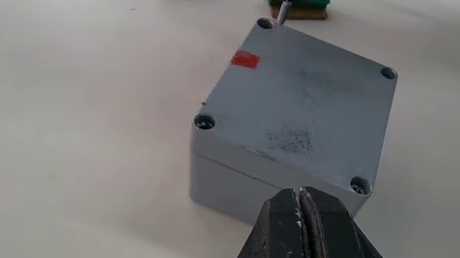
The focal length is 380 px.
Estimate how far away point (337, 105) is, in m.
0.150
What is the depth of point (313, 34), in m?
0.245
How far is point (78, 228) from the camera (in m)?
0.145
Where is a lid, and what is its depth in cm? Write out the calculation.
Location: (300, 106)
Opposite edges: (225, 73), (382, 137)
Apparent size = sqrt((382 - 225)^2 + (137 - 73)^2) = 170 px
Actual size ≈ 6.5 cm
Distance = focal length * actual size / apparent size = 380 * 6.5 / 170 = 14.5 cm
